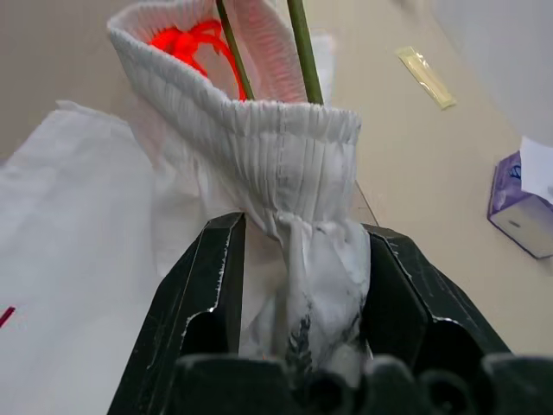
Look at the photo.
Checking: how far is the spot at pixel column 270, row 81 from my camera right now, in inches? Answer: 6.0 in from the camera.
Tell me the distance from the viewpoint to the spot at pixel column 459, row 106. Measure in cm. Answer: Approximately 57.0 cm.
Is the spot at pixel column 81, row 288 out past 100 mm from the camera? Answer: yes
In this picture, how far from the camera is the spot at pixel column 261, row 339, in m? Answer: Estimated at 0.078 m.
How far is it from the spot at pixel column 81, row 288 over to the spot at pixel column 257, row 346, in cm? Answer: I'd say 17.4 cm.
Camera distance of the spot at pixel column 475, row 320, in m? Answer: Its depth is about 0.060 m.
